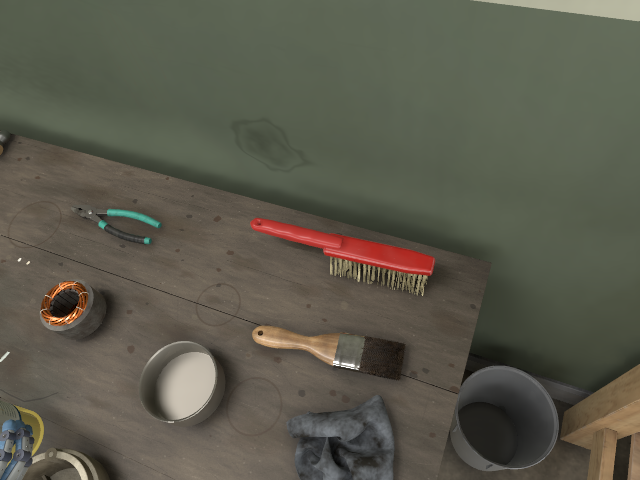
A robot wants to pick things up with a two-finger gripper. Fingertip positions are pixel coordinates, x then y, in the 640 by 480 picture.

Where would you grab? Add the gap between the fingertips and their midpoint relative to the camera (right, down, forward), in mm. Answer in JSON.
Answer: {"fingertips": [[340, 272], [353, 233]], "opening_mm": 70, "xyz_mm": [41, 19, 752]}

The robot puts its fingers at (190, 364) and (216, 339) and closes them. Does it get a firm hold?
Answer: Yes

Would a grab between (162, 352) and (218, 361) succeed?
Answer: No

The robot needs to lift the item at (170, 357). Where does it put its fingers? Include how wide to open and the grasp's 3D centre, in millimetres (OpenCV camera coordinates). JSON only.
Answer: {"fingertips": [[144, 422], [166, 398]], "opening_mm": 41, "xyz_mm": [-230, 238, 692]}

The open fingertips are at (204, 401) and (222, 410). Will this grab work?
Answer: Yes

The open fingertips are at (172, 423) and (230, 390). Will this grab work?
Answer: No

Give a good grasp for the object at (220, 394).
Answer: [[206, 396], [225, 408]]

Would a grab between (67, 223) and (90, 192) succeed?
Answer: No

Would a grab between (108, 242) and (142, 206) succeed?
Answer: Yes

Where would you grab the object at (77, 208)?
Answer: [[101, 237], [121, 207]]

